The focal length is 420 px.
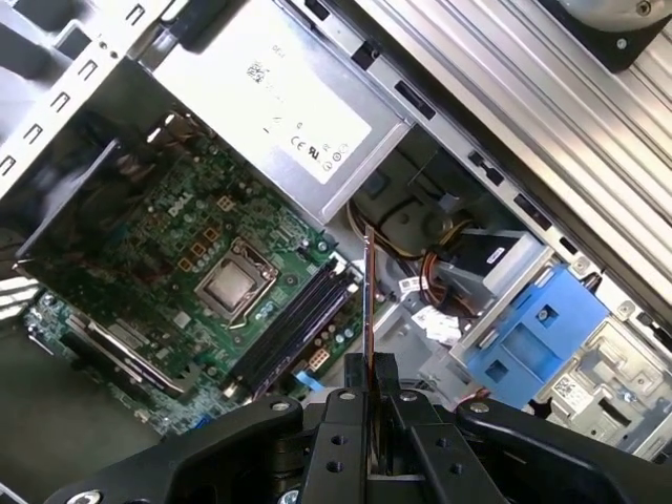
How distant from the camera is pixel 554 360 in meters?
0.245

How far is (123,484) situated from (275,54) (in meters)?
0.220

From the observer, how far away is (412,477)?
8.6 cm

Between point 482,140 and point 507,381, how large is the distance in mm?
139

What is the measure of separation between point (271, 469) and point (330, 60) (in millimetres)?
210

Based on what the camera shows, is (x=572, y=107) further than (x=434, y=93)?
Yes

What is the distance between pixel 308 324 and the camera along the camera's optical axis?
0.382m

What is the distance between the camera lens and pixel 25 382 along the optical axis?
336mm

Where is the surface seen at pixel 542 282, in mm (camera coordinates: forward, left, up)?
(243, -121, -16)

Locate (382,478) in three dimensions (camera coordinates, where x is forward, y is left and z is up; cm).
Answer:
(8.5, -0.9, -4.6)

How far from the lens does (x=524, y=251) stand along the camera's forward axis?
24.5cm

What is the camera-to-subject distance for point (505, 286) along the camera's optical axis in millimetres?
246

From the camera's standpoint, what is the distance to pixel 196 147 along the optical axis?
0.372 meters

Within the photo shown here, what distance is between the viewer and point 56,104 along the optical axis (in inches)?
8.49

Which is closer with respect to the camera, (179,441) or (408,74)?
(179,441)

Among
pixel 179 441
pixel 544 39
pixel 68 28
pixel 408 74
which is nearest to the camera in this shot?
pixel 179 441

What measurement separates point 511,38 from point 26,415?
0.521m

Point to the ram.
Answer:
(368, 295)
